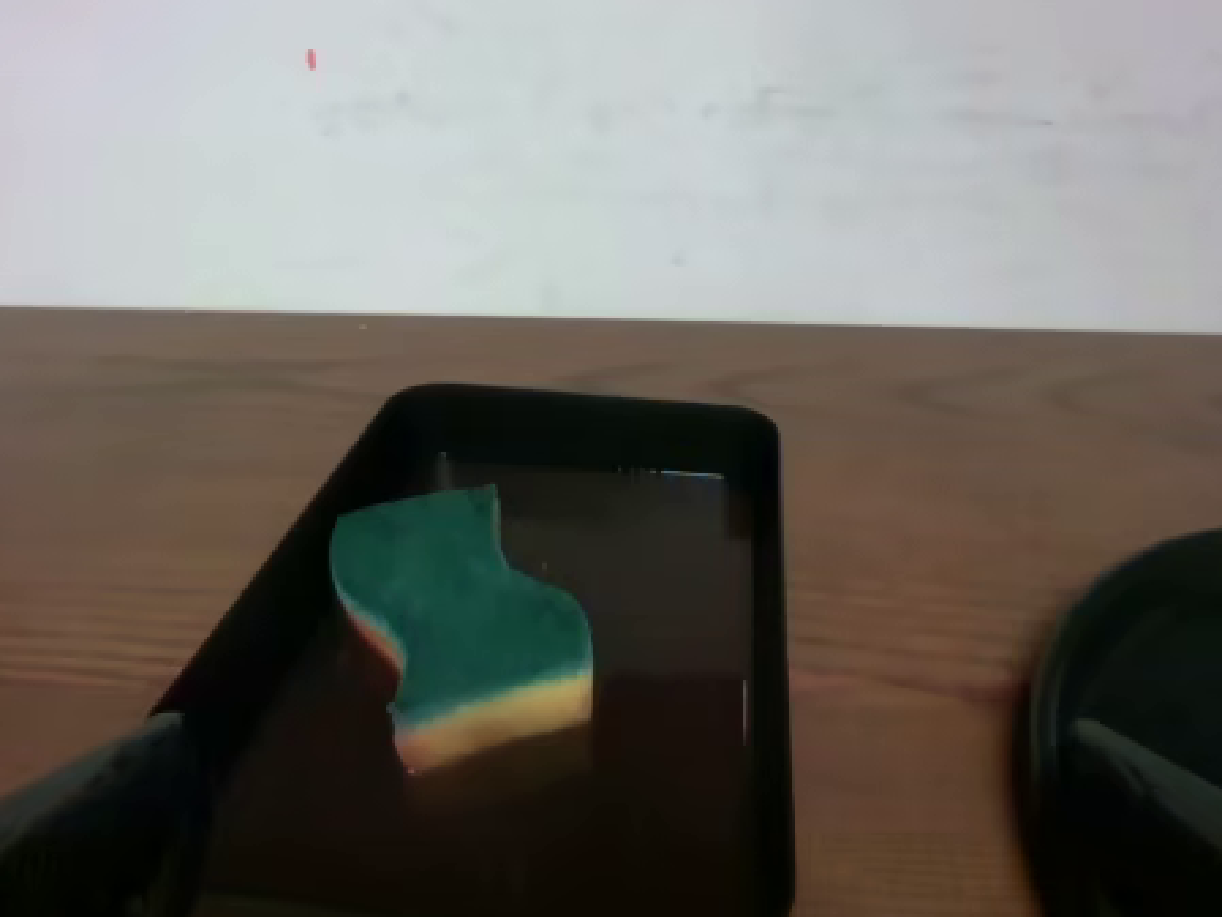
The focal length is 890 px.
**Which is nearer to the camera, would you say: the green sponge or the small rectangular black tray?**
small rectangular black tray

**Please work out how wide the green sponge is. [inches] Digits only.**
3

